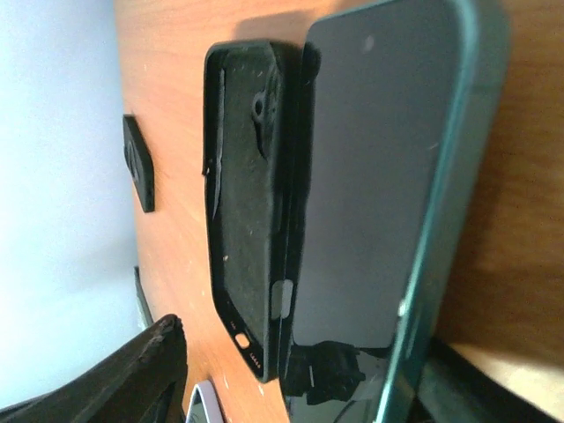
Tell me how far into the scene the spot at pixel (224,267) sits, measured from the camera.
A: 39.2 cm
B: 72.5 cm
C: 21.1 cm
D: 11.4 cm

C: 21.1 cm

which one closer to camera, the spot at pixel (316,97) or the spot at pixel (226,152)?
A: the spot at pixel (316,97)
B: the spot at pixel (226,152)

A: the spot at pixel (316,97)

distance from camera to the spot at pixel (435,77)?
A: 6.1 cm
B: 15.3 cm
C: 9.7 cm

A: 6.1 cm

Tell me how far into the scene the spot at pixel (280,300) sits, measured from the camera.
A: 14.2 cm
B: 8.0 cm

A: 14.2 cm

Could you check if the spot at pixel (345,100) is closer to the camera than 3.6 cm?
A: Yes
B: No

B: No

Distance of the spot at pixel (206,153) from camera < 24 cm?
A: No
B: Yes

B: Yes

